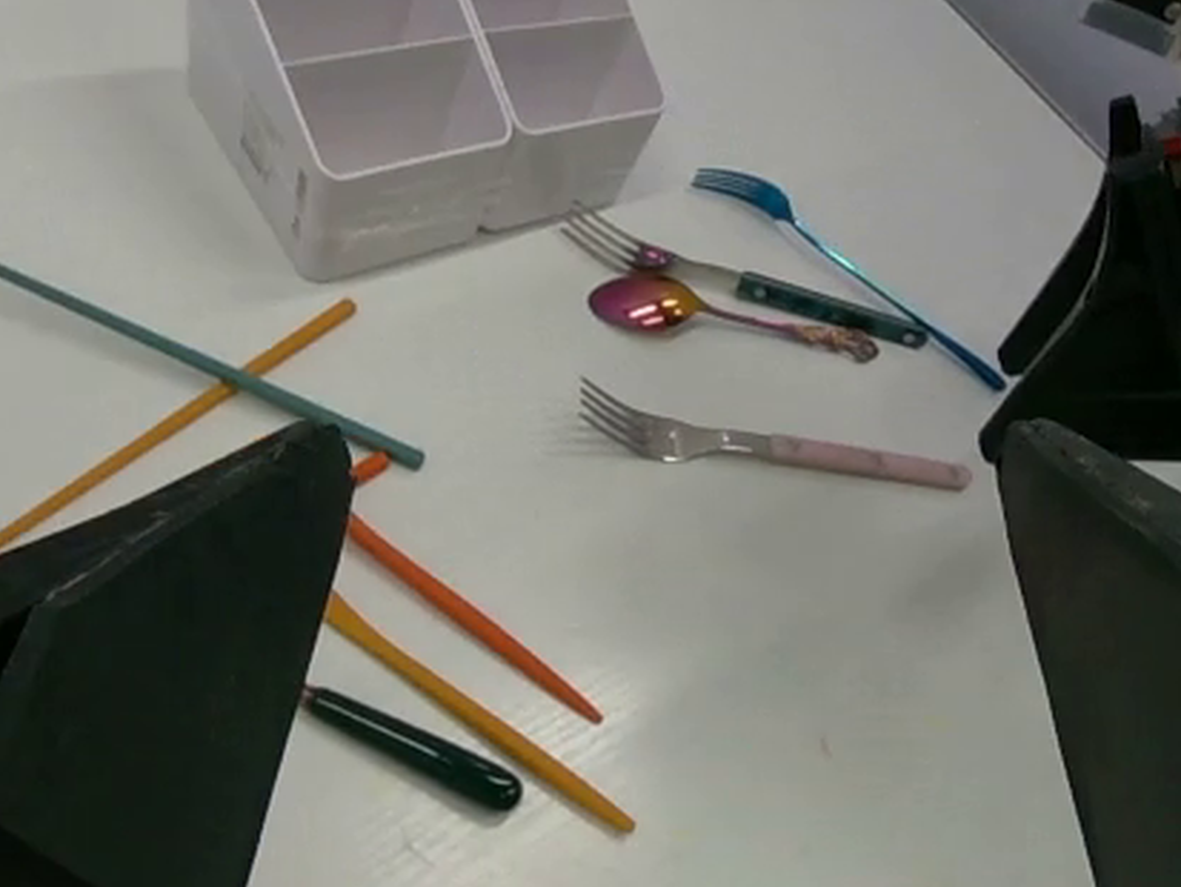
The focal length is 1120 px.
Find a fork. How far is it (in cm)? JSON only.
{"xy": [659, 439], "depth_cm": 51.9}
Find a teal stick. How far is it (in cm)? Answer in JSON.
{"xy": [87, 310], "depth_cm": 44.2}
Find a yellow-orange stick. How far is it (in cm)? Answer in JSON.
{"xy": [341, 310], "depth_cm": 49.3}
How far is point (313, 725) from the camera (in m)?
0.39
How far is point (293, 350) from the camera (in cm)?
47.5
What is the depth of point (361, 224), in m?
0.48
